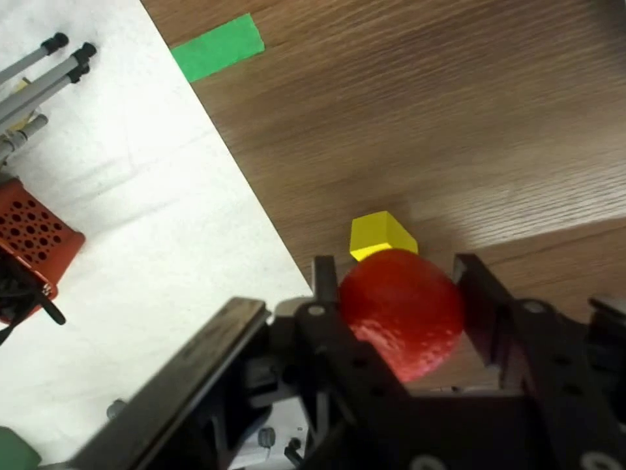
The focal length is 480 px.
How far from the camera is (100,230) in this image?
4.209ft

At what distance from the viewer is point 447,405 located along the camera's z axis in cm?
9.1

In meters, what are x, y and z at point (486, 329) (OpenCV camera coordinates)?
(0.052, 0.028, 0.143)

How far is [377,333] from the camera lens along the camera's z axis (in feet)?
0.490

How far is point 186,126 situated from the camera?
41.25 inches

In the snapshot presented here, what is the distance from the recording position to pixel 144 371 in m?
1.732

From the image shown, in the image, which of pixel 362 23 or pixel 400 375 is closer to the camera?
pixel 400 375

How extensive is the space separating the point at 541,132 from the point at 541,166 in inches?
0.99

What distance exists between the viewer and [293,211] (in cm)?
37.3

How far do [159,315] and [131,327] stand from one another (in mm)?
129

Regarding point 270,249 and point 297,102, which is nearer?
point 297,102

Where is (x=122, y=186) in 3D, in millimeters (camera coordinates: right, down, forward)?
(-468, -119, 1175)

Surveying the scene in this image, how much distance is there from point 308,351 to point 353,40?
0.760ft

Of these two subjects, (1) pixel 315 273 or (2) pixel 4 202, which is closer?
(1) pixel 315 273

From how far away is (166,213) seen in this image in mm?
1215

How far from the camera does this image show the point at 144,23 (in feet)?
3.043

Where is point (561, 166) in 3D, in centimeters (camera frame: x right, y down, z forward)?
(16.7, -4.6, 32.1)

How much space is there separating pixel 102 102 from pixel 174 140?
0.168 meters

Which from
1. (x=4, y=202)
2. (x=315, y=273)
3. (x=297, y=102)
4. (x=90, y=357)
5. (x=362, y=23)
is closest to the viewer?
(x=315, y=273)

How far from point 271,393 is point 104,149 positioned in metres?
1.129

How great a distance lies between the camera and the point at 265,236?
1221 millimetres

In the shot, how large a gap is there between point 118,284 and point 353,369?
1463 mm

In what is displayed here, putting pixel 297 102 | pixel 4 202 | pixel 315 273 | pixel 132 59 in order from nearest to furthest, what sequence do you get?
pixel 315 273 → pixel 297 102 → pixel 132 59 → pixel 4 202
